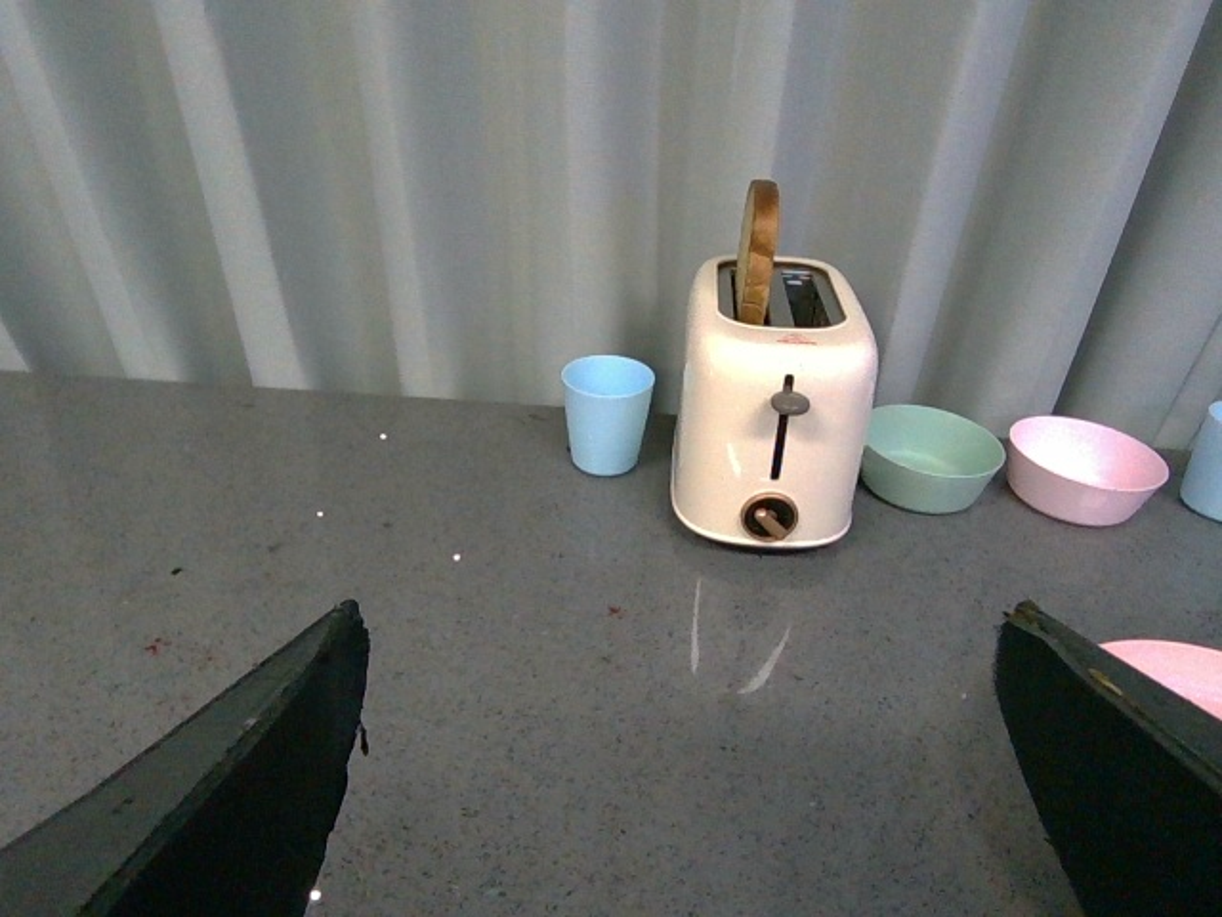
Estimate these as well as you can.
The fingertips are 28cm off the table.
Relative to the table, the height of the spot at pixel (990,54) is 33cm.
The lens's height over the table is 35cm.
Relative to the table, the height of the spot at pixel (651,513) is 0cm.
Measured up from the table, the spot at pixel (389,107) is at 27cm.
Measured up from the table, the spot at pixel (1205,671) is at 3cm.
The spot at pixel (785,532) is 4cm above the table.
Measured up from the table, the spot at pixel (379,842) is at 0cm.
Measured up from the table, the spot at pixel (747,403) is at 13cm.
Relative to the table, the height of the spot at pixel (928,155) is 25cm.
